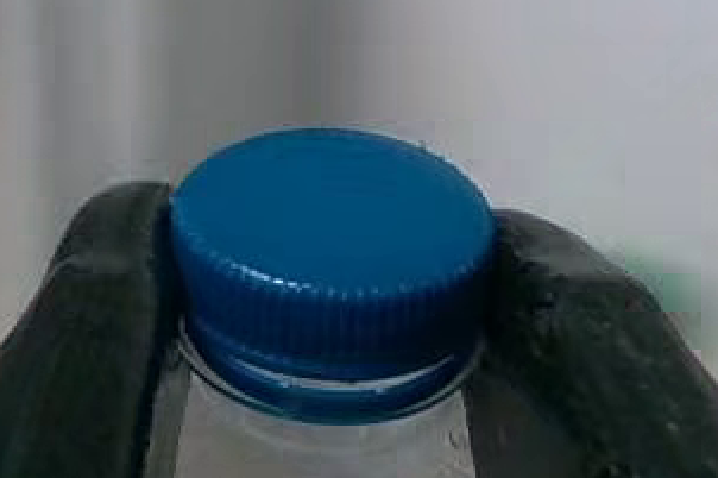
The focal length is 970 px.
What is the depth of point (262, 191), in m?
0.088
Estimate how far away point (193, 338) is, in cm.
8.2
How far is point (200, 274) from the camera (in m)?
0.080
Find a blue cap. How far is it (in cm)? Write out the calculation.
Position in the image: (331, 248)
Edges: (181, 274), (483, 274)
Size in the image = 483 - 181 = 302 px
Physical size ≈ 2.5 cm
Depth = focal length * physical size / size in the image = 970 * 2.5 / 302 = 8.0 cm
